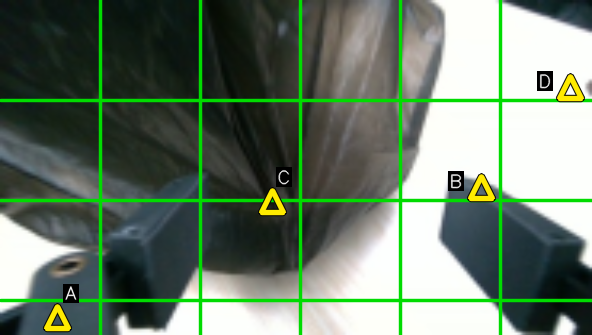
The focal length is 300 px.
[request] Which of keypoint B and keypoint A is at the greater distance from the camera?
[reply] Keypoint B
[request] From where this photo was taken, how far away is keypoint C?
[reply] 5.5 in
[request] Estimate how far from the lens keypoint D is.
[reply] 10.8 in
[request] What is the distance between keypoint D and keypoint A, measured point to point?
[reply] 14.9 in
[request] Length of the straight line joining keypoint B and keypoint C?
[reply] 3.3 in
